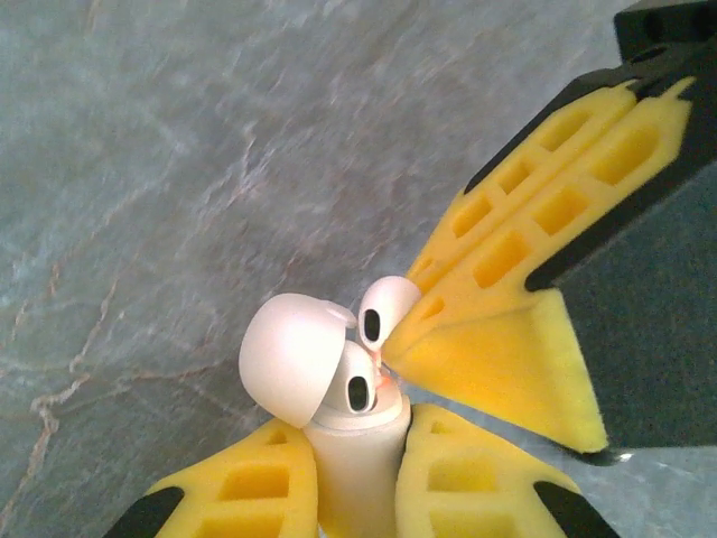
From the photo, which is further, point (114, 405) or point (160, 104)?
point (160, 104)

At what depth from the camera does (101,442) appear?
116 mm

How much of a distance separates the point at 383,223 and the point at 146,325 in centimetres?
9.3

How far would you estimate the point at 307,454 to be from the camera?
0.242ft

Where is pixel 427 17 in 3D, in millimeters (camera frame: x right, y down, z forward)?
(38, -128, 221)

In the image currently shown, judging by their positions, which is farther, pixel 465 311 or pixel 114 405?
pixel 114 405

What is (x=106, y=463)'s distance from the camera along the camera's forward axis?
116mm

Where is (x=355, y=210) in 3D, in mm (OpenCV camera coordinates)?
(1, -23, 171)

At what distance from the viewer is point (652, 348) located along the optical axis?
0.064 m

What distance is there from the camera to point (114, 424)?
0.389ft

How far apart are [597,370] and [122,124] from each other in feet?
0.483

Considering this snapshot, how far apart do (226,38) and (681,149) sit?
159mm

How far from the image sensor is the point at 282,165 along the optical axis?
0.162 m

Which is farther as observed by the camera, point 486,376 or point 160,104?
point 160,104

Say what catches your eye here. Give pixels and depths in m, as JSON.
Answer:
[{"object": "charging case", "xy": [342, 460], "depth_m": 0.076}, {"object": "earbuds", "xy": [385, 314], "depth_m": 0.084}]

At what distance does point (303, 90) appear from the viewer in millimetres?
175

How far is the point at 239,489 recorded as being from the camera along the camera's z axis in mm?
69

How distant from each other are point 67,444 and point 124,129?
94mm
